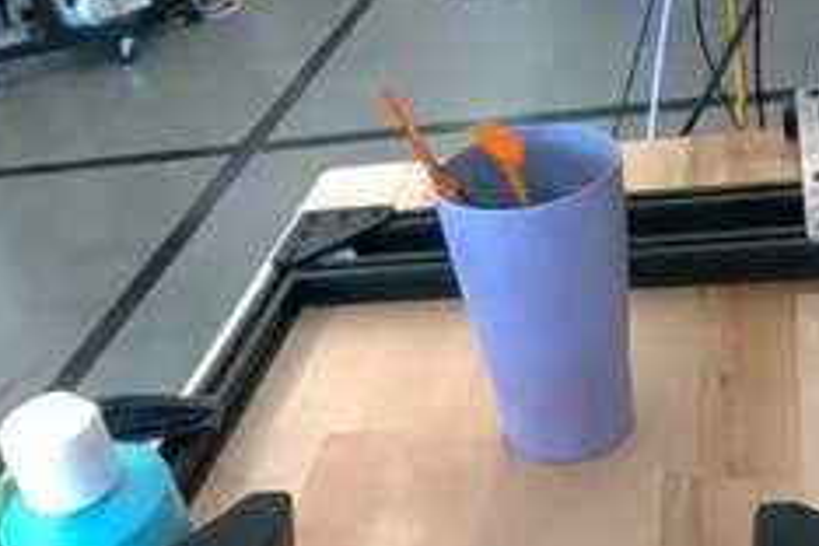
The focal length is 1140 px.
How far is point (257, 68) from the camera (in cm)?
368.4
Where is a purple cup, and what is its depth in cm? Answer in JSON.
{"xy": [544, 281], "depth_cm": 44.3}
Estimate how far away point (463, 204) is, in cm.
45.5
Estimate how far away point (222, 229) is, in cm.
275.8
